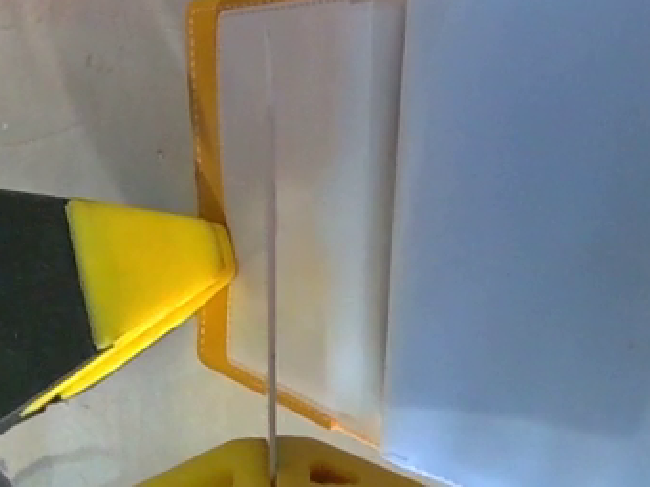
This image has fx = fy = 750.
Q1. Is the point at (270, 235) more than 0.09 m from where the picture was taken?
A1. Yes

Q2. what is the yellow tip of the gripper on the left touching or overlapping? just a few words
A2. the edge of the orange-trimmed item

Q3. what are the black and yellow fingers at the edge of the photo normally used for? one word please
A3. gripping

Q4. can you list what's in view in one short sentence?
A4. there's a clear sleeve-like item with stitched orange trim, a large pale blue panel, a thin upright strip, and yellow and black gripper parts over a greyish surface.

